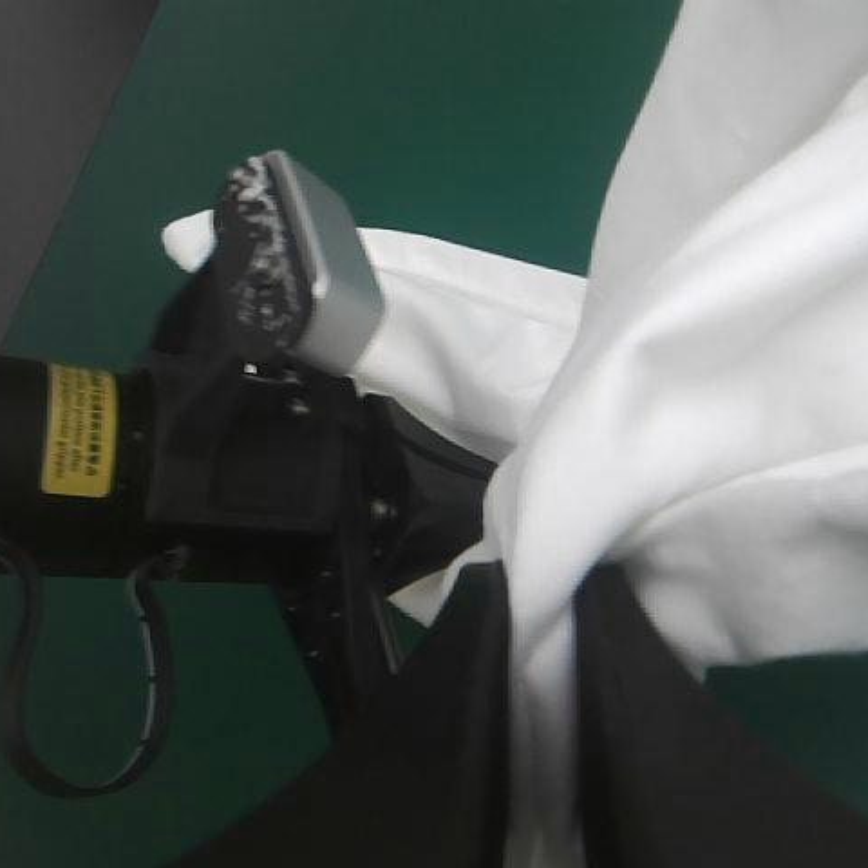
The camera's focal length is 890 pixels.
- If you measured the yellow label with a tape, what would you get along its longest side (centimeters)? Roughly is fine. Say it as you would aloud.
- Three centimetres
